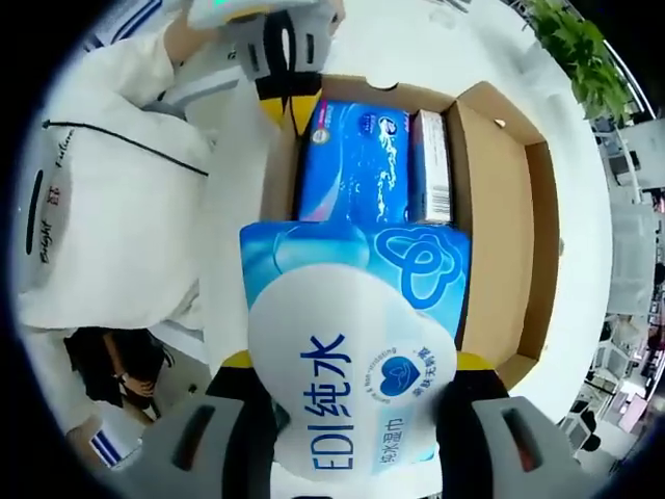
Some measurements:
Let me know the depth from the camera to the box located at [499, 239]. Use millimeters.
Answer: Somewhere near 179 millimeters.
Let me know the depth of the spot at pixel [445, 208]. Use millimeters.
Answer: Somewhere near 181 millimeters.
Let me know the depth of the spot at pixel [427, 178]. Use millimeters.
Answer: Somewhere near 180 millimeters.
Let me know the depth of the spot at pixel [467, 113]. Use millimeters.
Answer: Somewhere near 160 millimeters.
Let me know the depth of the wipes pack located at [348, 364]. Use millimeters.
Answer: Somewhere near 61 millimeters.
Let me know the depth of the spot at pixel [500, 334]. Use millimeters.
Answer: Somewhere near 196 millimeters.
